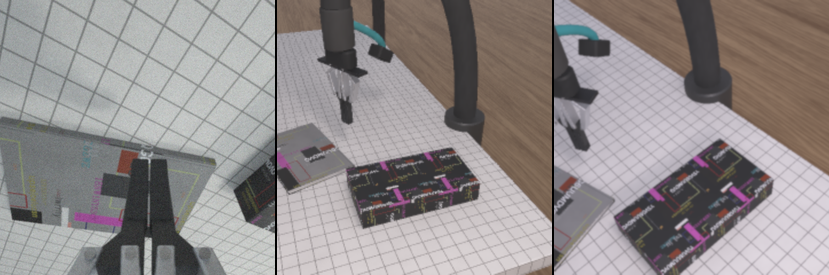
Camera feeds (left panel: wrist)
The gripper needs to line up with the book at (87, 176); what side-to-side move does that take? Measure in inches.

2.3 in to the left to line up with the book at (87, 176).

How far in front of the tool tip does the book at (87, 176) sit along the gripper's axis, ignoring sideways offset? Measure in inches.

The book at (87, 176): 1.9 in.

